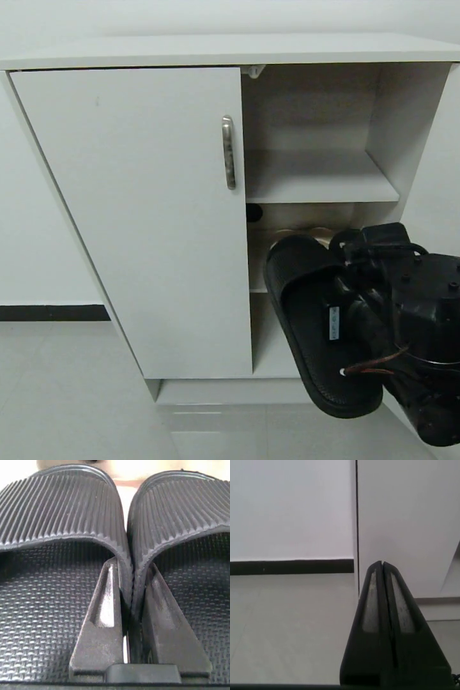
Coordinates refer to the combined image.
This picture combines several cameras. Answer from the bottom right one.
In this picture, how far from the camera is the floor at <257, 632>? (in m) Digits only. 0.811
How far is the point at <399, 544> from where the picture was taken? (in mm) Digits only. 539
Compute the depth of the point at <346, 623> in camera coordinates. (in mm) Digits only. 815
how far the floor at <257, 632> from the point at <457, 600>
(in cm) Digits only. 78.7
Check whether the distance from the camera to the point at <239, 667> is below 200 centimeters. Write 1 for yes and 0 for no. 1
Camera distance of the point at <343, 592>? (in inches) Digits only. 36.4
